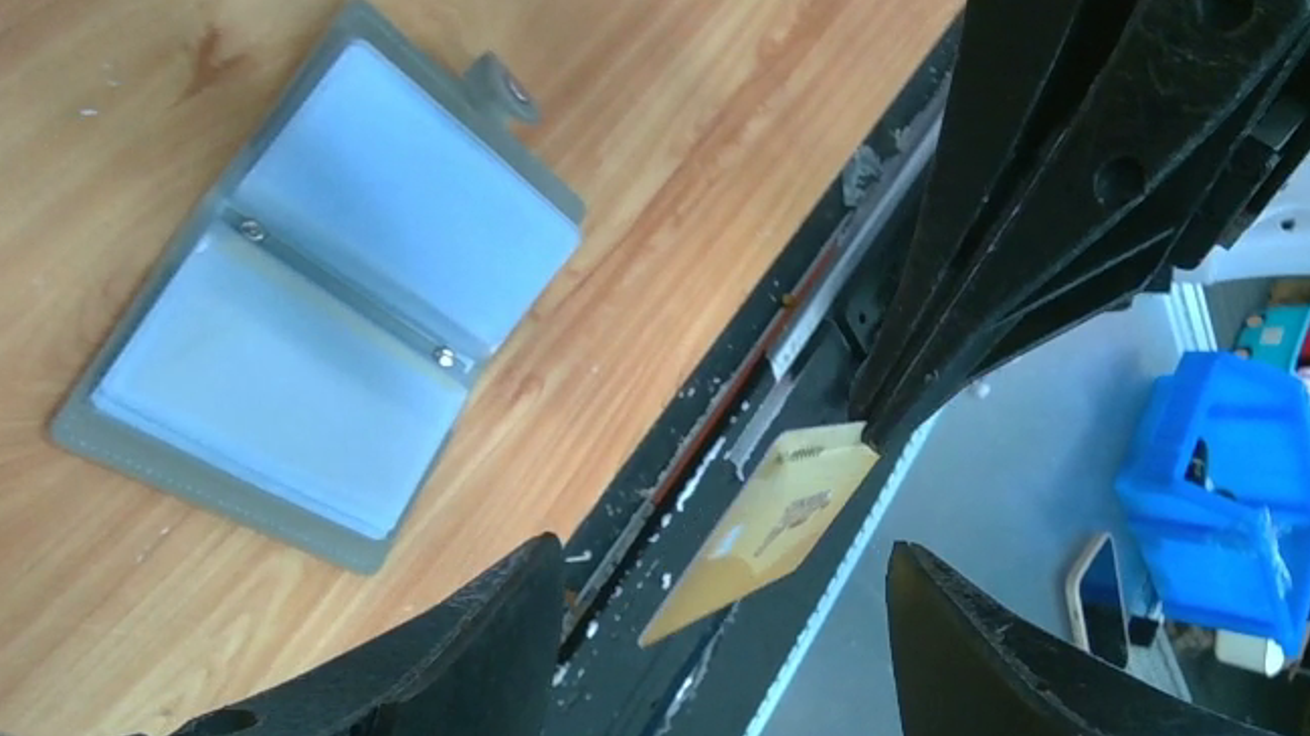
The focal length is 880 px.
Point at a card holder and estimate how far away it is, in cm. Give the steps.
Location: (372, 243)
Endpoints: (208, 506), (483, 58)
Span in the image = sqrt((483 - 208)**2 + (506 - 58)**2) = 526 px
True span ~ 16.7 cm
Distance from the camera = focal length * true span / span in the image = 880 * 16.7 / 526 = 27.9 cm
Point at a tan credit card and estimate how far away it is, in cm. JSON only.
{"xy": [813, 470], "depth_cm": 18.4}
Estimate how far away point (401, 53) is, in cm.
26.6
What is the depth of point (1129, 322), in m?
0.733
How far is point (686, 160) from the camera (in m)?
0.387
